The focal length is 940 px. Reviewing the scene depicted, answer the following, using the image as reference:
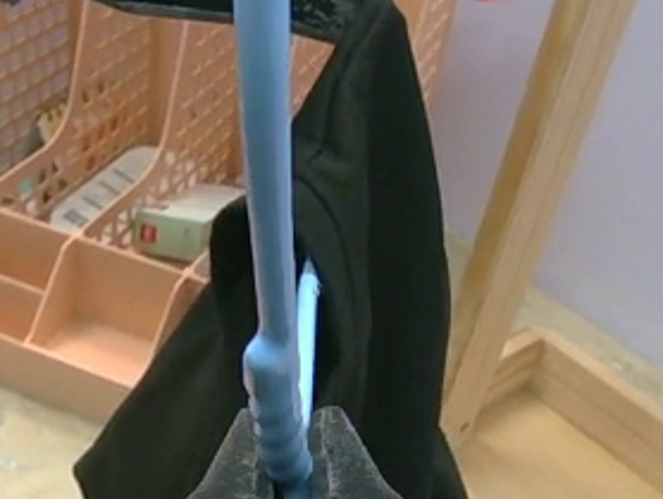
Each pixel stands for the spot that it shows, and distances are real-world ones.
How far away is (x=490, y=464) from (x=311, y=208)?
16.94 inches

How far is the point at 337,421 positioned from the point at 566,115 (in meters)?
0.366

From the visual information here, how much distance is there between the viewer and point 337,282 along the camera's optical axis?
0.201 meters

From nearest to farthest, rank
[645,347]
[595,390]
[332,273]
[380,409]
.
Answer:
[332,273]
[380,409]
[595,390]
[645,347]

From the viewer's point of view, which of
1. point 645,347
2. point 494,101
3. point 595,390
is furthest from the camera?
point 494,101

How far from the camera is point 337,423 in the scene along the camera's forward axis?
0.438 ft

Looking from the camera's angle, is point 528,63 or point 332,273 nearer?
point 332,273

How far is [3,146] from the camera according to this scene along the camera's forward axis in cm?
75.2

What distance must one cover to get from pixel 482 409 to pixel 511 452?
4.1 cm

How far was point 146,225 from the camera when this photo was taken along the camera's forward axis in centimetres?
67.0

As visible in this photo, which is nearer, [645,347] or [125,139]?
[645,347]

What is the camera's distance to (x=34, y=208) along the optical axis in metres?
0.701

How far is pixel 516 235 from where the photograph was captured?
50.1 cm

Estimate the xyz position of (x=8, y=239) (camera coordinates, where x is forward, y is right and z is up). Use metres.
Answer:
(0.613, -0.213, 0.006)

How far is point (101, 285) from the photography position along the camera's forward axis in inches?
23.83

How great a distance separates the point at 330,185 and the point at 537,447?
0.448 meters

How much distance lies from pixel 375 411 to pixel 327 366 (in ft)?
0.118

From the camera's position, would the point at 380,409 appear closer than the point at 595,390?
Yes

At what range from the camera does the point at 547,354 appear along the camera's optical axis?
647 mm

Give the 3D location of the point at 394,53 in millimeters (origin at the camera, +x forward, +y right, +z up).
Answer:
(243, 16, 49)

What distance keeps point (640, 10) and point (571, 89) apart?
0.840ft

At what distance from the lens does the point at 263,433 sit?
11.1 cm

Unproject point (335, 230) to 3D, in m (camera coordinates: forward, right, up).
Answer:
(0.212, 0.001, 0.004)
